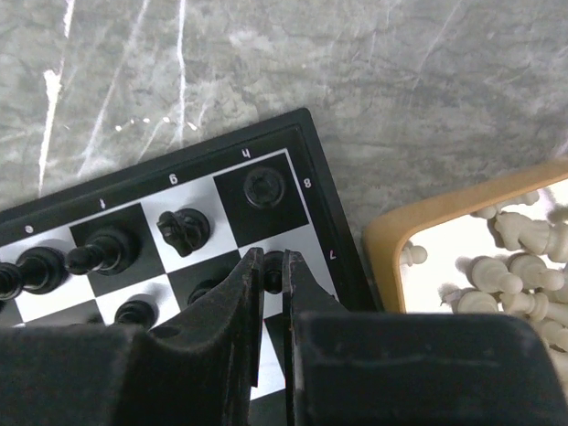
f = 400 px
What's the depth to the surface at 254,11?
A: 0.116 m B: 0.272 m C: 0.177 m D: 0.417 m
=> C: 0.177 m
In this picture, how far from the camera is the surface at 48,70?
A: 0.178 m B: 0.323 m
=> A: 0.178 m
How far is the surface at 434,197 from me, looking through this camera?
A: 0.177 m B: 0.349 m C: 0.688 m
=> A: 0.177 m
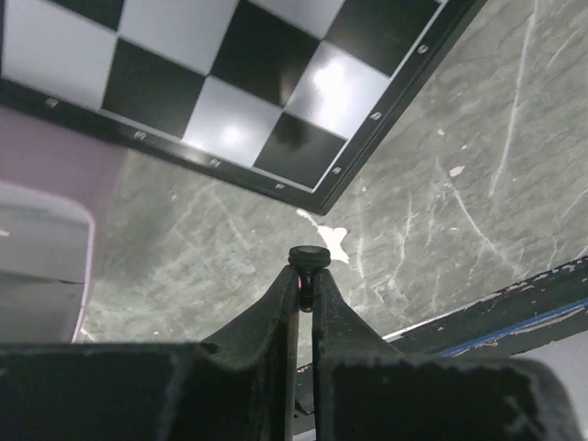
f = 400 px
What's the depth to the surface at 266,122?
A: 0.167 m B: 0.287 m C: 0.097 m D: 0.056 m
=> A: 0.167 m
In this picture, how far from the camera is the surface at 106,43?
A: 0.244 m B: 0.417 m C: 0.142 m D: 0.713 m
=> C: 0.142 m
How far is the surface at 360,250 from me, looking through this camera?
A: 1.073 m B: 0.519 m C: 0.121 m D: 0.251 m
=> D: 0.251 m
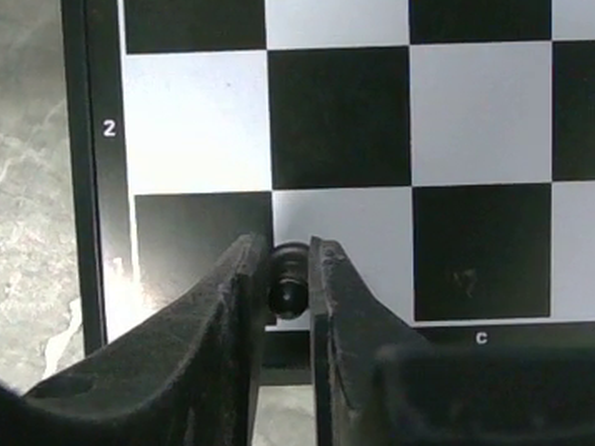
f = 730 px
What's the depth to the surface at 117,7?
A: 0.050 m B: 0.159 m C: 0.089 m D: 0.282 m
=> B: 0.159 m
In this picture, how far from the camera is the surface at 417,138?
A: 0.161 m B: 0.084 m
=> A: 0.161 m
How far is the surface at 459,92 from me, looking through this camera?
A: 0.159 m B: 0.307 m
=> A: 0.159 m
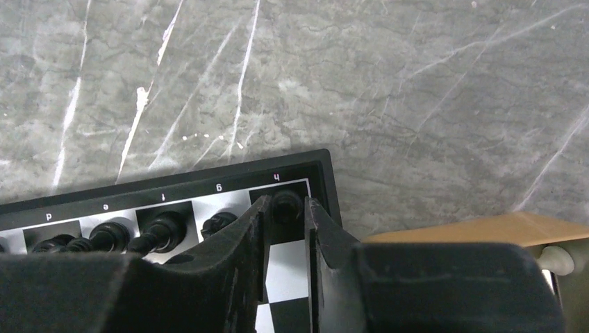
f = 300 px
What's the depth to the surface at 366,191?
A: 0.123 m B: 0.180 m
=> B: 0.180 m
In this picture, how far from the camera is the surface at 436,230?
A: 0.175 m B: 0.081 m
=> A: 0.175 m
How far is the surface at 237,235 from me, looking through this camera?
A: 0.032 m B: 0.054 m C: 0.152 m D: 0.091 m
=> D: 0.091 m
